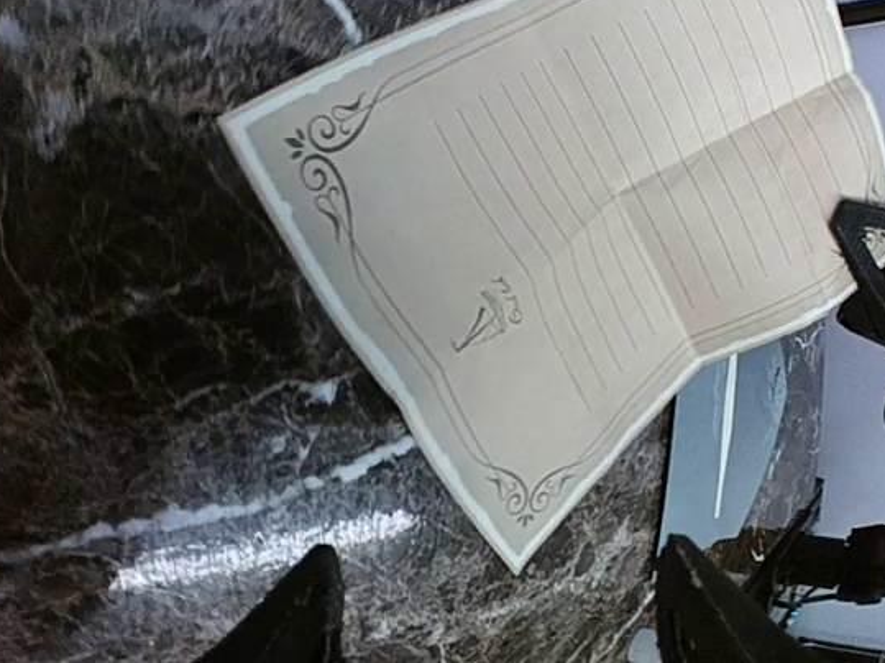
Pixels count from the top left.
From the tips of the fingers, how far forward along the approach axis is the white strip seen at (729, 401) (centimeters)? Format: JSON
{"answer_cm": 22.9}
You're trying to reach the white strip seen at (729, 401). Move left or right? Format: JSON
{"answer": "right"}
